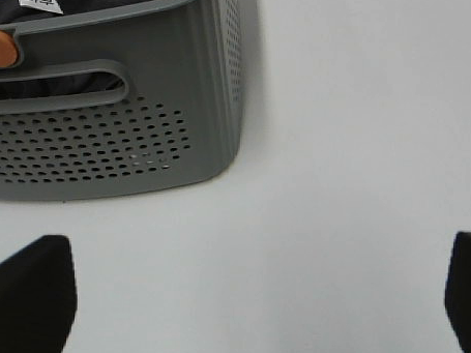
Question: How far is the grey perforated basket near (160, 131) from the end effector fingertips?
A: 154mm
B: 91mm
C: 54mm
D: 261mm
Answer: D

